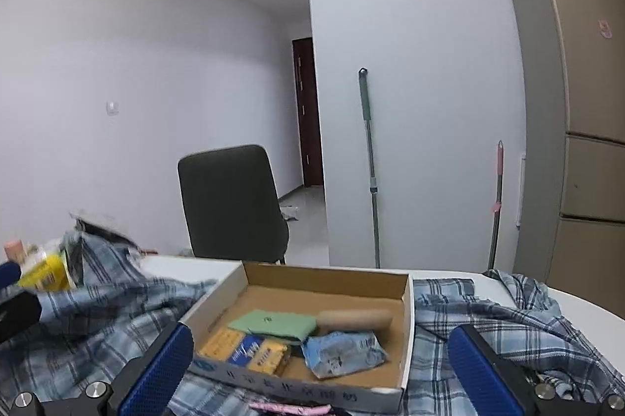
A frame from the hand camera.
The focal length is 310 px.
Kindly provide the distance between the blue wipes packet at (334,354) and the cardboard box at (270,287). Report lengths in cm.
They're about 18.5 cm apart.
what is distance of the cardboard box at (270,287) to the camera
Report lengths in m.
That's 0.438 m.
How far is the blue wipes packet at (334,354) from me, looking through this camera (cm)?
I'd say 27.8 cm.
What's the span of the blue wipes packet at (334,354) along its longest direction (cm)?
My estimate is 7.5 cm.
